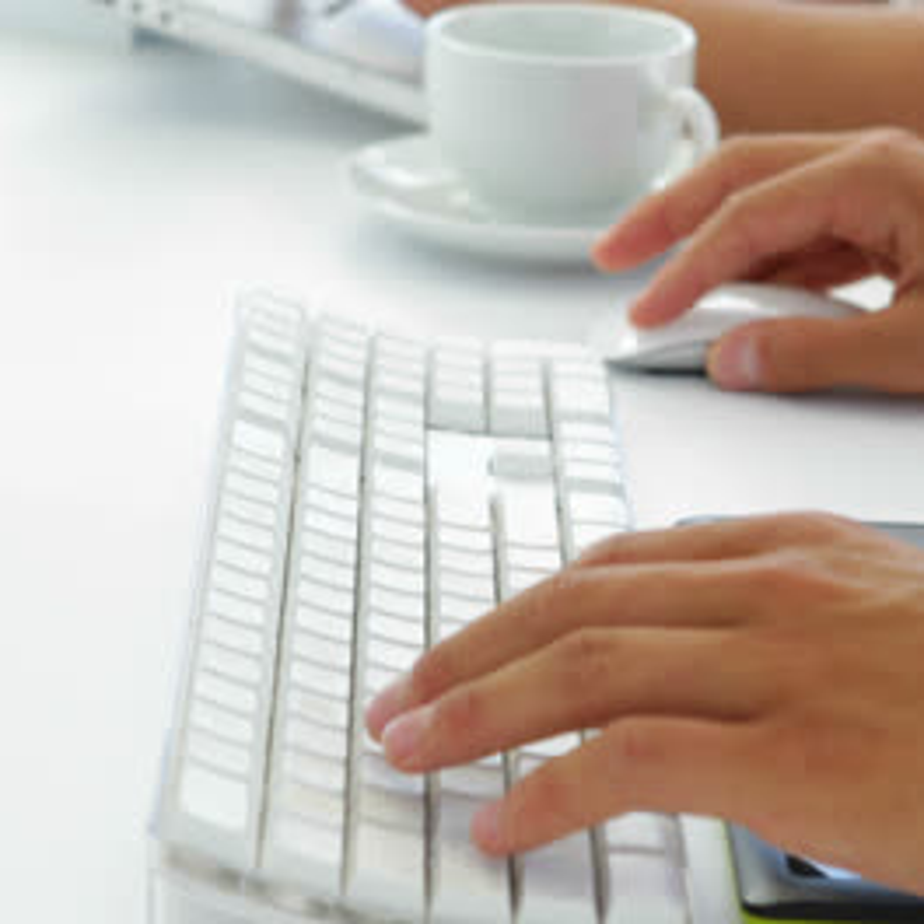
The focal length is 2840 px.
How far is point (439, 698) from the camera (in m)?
0.845
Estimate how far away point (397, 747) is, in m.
0.831
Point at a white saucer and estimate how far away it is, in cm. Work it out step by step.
Position in the image: (456, 208)
Opposite edges: (348, 162), (589, 260)
Size in the image = √((589 - 348)² + (260 - 162)²) = 260 px
Actual size ≈ 11.7 cm
Depth = focal length · actual size / size in the image = 2840 · 11.7 / 260 = 127.8 cm
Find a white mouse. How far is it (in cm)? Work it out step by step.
Position in the image: (708, 327)
Opposite edges: (596, 351), (862, 309)
Size in the image = √((862 - 596)² + (351 - 309)²) = 269 px
Actual size ≈ 10.8 cm
Depth = focal length · actual size / size in the image = 2840 · 10.8 / 269 = 114.0 cm
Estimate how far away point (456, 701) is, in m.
0.830
